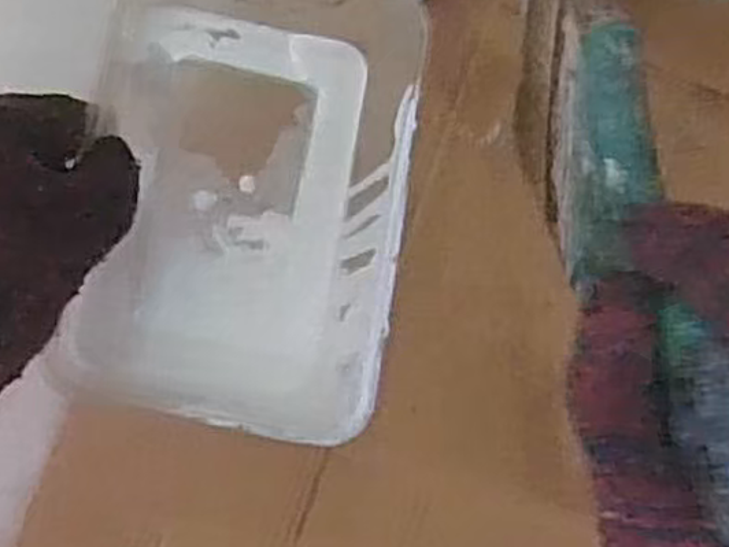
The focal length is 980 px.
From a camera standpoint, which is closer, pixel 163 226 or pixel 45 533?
pixel 163 226

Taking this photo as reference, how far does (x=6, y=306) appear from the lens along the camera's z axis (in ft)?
0.881

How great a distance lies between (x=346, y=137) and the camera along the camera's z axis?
0.403m

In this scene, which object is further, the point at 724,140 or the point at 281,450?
the point at 724,140

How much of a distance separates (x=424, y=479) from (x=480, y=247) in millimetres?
111

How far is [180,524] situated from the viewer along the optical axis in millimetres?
449

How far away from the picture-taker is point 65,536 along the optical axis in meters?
0.435

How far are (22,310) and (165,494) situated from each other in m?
0.193

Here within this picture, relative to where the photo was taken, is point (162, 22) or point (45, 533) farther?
point (45, 533)

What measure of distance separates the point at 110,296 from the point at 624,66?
0.199 m

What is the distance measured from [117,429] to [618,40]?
276 mm

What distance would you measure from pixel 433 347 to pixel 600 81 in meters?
0.200

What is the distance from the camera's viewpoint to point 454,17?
47.1cm

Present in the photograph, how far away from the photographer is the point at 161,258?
379mm

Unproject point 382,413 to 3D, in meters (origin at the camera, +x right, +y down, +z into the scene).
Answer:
(0.007, 0.064, 0.469)

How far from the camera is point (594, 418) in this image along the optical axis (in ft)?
0.826

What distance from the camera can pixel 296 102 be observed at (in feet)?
1.313

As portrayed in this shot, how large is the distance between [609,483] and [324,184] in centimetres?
18.5

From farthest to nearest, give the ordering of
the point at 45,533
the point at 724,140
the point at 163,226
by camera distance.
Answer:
the point at 724,140 > the point at 45,533 > the point at 163,226

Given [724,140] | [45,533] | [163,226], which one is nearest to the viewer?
[163,226]

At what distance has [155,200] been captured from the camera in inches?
15.01

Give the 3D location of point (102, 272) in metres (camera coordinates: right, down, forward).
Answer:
(-0.101, -0.001, 0.368)

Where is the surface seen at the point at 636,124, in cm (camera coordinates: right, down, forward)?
(7.8, -4.5, 29.7)
